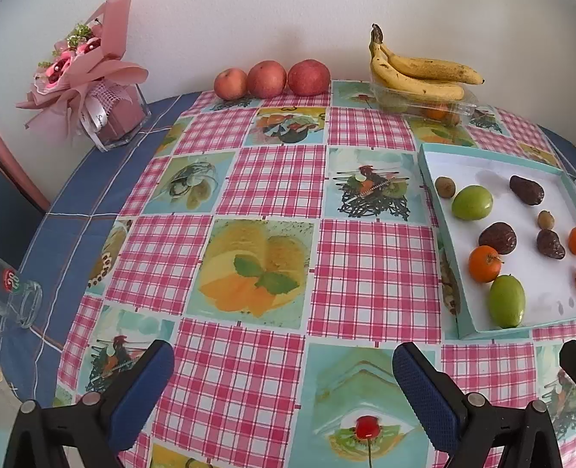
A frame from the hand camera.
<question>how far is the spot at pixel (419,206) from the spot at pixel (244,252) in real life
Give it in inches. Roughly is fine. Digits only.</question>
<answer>8</answer>
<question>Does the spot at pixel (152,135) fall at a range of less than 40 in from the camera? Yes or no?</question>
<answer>Yes</answer>
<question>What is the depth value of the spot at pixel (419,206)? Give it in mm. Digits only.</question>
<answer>271</answer>
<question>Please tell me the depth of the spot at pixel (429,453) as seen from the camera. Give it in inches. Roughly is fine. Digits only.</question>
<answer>5</answer>
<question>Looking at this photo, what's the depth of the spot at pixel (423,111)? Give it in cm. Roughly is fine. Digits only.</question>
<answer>36</answer>
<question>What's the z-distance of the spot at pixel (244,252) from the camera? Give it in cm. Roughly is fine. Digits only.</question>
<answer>26</answer>
